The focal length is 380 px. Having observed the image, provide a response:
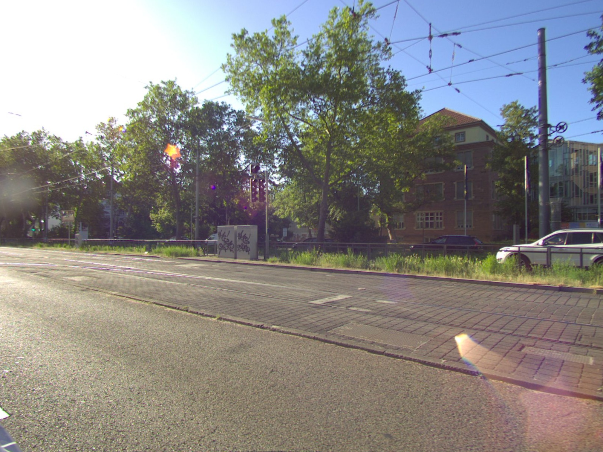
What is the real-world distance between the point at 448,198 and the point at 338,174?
32178 millimetres

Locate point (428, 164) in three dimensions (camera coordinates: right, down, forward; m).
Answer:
(16.96, -7.99, 51.81)

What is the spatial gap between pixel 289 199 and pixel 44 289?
4255 cm

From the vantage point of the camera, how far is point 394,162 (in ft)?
91.5

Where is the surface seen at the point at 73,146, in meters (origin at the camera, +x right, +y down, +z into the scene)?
(-37.15, -12.61, 58.92)

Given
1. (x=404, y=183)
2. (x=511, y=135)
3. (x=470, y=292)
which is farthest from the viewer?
(x=511, y=135)

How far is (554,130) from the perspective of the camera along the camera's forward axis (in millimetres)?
20235

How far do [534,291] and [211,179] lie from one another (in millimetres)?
32032

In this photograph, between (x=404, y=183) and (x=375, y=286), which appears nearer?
(x=375, y=286)

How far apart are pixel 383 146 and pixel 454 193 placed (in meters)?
31.0

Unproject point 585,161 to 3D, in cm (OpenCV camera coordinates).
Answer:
(4637, -1029, 6490)

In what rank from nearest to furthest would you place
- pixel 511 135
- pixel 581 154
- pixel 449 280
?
pixel 449 280 < pixel 511 135 < pixel 581 154

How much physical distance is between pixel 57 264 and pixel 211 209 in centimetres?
5443

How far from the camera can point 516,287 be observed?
9753 mm

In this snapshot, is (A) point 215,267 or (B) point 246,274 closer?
(B) point 246,274

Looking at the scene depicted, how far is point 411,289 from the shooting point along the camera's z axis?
9086 millimetres

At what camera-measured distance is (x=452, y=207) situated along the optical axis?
5730 centimetres

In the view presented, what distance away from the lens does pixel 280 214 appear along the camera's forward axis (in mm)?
49616

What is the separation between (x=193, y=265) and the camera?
15.6 m

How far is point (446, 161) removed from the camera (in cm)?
5801

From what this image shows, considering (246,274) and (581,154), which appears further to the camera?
(581,154)

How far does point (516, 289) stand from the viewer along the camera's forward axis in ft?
30.4

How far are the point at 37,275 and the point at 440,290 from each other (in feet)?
38.8
